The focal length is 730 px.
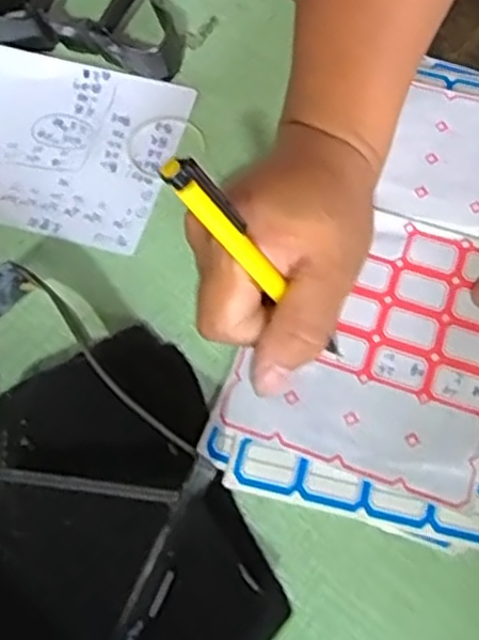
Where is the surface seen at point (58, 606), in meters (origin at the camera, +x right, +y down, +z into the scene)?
(-0.067, 0.105, 0.320)

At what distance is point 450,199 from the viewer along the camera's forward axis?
35.2 centimetres

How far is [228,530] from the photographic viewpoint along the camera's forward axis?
0.33 m

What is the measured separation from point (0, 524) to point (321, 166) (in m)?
0.20

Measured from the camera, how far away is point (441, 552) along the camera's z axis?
323 mm

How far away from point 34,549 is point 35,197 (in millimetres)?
173

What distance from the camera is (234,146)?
1.281 feet

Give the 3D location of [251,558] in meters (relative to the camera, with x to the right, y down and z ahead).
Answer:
(0.007, 0.093, 0.324)

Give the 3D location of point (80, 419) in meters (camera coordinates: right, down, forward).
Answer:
(-0.066, 0.039, 0.336)

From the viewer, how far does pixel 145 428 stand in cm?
33.5

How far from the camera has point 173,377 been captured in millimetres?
357

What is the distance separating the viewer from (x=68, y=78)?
41.5 cm

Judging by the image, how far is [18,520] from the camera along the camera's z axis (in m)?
0.33

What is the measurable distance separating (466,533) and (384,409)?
0.195ft

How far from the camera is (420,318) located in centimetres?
34.5
